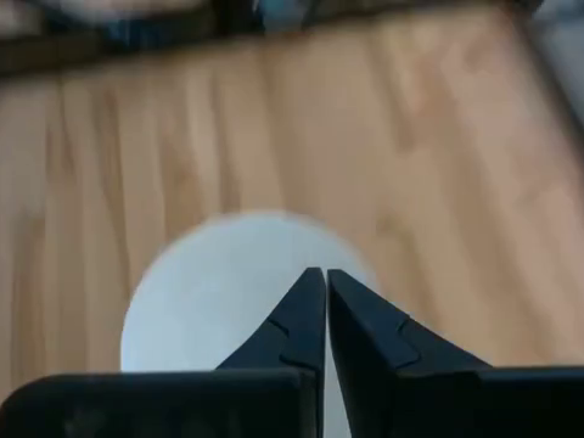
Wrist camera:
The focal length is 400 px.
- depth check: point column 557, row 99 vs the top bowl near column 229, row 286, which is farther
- point column 557, row 99
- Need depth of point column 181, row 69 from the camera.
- Maybe 48cm.
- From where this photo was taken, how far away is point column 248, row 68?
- Depth: 48cm.
